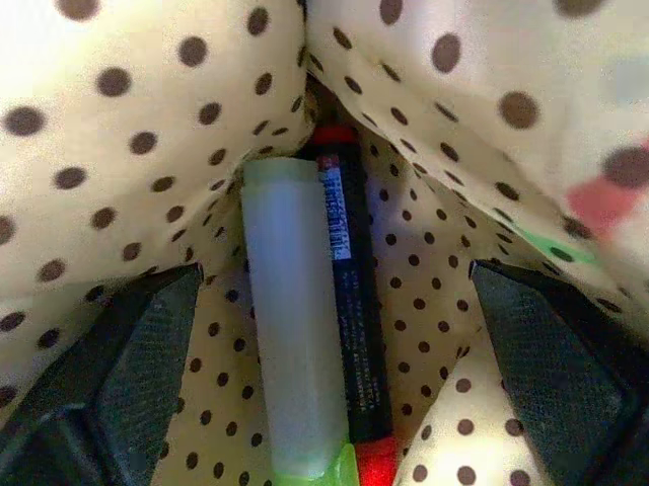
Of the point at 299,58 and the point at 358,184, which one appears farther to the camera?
the point at 358,184

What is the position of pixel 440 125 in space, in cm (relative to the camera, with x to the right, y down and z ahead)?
(2.0, -2.0, 6.7)

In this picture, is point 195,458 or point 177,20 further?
point 195,458

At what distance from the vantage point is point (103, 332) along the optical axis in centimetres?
6.7

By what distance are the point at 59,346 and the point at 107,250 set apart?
0.02m

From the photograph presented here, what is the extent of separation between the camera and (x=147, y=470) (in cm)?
7.0

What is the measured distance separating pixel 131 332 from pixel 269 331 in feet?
0.15

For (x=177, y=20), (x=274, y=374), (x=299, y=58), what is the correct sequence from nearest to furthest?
(x=177, y=20), (x=299, y=58), (x=274, y=374)

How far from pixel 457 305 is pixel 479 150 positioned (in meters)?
0.07

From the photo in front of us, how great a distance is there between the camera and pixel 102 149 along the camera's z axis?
0.06m

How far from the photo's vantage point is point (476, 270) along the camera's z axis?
0.10 meters

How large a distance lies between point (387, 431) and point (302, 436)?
27mm

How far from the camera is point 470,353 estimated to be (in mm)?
110

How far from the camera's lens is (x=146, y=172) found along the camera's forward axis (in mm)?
68

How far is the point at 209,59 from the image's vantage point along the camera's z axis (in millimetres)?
62

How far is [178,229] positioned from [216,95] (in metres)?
0.04

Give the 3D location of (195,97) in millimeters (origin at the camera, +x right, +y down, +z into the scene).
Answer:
(-20, -23, 64)

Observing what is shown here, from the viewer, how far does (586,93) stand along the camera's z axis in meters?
0.05

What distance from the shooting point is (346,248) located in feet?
0.39

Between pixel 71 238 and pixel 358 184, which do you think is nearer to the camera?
pixel 71 238

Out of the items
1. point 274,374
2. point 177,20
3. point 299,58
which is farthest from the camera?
point 274,374

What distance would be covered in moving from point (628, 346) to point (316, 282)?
0.07 m

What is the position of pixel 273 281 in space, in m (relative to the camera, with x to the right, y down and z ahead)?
(-0.012, 0.010, 0.106)
